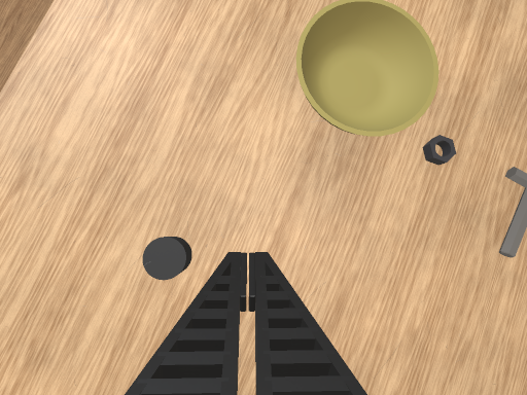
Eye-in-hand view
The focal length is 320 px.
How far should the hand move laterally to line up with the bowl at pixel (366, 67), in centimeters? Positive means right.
7.8
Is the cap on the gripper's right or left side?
left
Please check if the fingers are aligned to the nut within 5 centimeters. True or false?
false
